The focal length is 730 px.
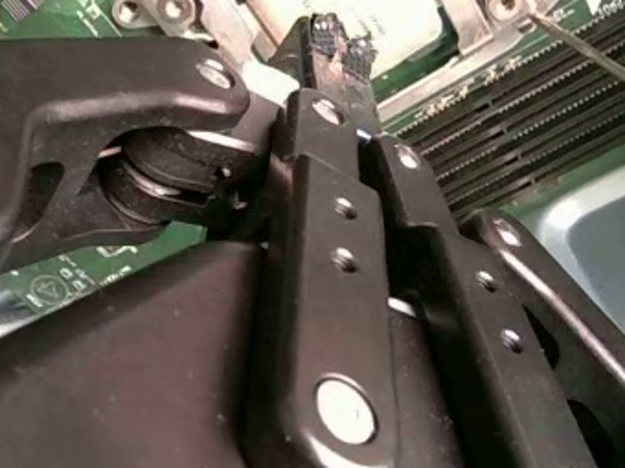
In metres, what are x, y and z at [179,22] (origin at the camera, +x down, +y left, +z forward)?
(-0.053, 0.034, 0.182)

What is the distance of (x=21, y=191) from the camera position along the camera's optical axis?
7.9cm

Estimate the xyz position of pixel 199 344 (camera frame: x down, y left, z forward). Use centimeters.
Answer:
(1.2, 1.2, 8.0)

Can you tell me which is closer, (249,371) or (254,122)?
(249,371)

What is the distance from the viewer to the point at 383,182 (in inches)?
4.97

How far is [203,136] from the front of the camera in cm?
12.2

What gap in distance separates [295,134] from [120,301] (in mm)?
55

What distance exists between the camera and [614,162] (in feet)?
0.73

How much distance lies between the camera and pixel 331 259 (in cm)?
9.3

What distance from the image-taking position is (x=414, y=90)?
0.20 m

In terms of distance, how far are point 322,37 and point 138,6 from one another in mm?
51

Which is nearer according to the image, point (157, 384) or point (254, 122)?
point (157, 384)

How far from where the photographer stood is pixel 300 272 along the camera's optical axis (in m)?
0.09

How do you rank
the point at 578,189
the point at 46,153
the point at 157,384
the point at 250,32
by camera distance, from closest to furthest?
1. the point at 157,384
2. the point at 46,153
3. the point at 250,32
4. the point at 578,189

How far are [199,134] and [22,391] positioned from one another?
0.07 meters

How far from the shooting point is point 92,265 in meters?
0.23

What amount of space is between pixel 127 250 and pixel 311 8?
3.97 inches

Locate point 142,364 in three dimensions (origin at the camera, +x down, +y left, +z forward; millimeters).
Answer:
(13, 17, 74)

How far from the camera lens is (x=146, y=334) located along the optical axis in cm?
7.7

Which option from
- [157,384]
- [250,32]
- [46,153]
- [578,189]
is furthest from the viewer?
[578,189]

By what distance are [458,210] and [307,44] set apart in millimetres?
83

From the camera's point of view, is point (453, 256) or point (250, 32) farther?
point (250, 32)

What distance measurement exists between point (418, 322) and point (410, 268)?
0.42 inches
